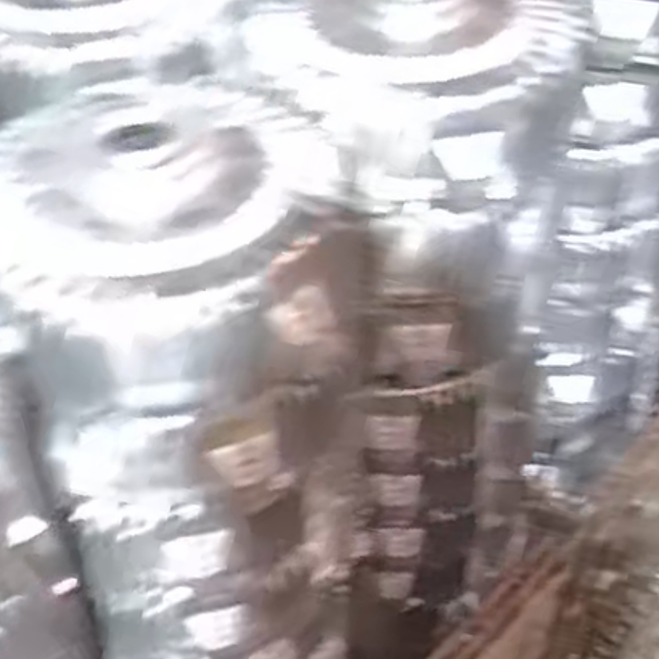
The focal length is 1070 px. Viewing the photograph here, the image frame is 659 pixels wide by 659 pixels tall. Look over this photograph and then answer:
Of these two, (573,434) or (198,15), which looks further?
(573,434)

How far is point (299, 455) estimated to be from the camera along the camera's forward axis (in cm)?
51.9

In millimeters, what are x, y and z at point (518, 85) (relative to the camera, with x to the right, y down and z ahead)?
(96, -123, 562)

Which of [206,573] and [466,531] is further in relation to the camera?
[466,531]

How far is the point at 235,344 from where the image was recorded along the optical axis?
451mm

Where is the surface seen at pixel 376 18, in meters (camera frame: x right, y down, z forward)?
(0.025, -0.165, 0.588)

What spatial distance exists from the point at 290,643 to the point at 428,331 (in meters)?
0.203

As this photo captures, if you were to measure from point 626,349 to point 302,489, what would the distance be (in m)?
0.404

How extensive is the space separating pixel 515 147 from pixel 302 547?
24.0cm

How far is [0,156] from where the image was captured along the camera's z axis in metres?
0.496

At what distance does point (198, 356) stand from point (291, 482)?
10.8 cm

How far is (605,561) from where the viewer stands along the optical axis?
119.4 cm

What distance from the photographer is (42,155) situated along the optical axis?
489 millimetres

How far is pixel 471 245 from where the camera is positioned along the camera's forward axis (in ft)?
1.976

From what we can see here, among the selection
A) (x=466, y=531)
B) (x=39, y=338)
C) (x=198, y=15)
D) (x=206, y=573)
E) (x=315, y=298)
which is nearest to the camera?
(x=39, y=338)

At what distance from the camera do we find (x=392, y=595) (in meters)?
0.824

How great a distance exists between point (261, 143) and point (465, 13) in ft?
0.533

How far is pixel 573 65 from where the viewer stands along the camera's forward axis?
0.573m

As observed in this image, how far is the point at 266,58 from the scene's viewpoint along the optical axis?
584 millimetres

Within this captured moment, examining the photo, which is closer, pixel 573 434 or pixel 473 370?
pixel 473 370

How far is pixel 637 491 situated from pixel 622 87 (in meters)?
0.617

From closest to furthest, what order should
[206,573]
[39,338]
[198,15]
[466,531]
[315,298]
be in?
[39,338] < [315,298] < [206,573] < [198,15] < [466,531]

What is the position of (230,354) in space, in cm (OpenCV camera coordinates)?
(-4.2, 1.1, 45.3)
